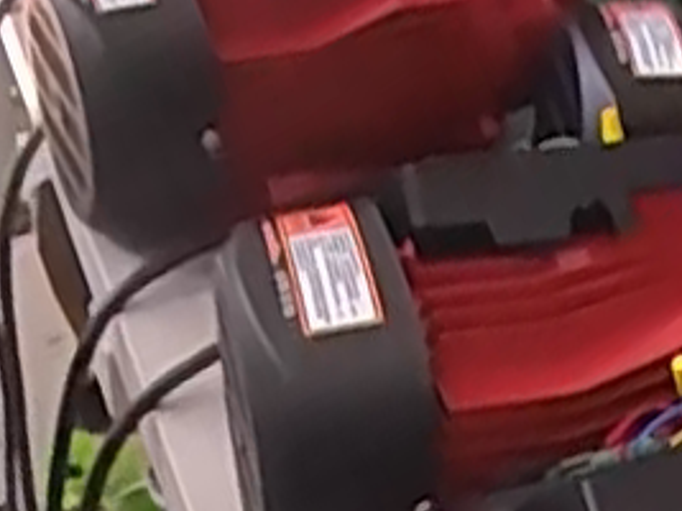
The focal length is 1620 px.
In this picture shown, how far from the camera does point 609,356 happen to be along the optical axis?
0.503 metres

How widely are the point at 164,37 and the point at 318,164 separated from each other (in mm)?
88

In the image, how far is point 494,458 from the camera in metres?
0.497

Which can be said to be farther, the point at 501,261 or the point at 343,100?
the point at 343,100

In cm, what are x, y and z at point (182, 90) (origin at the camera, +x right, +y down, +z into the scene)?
(-6.2, -6.5, 64.8)

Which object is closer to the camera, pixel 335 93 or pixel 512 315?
pixel 512 315

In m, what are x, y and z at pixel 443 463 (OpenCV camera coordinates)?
(0.031, 0.064, 0.499)

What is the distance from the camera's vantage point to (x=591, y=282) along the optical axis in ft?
1.690

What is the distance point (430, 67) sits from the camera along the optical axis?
2.266 feet

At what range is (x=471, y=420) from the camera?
495 millimetres

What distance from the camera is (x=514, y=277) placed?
514 mm

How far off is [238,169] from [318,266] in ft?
0.601

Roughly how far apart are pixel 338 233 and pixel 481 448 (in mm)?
80

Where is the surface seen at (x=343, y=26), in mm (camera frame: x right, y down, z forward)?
(1, -93, 660)

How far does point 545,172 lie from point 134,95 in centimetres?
20.2

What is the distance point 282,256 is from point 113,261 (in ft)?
0.786

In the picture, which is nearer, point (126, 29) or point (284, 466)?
point (284, 466)

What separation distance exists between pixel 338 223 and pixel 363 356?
50 millimetres

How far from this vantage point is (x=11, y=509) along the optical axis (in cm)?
132.1

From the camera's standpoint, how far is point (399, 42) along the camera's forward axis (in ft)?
2.238

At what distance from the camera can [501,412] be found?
0.495 metres
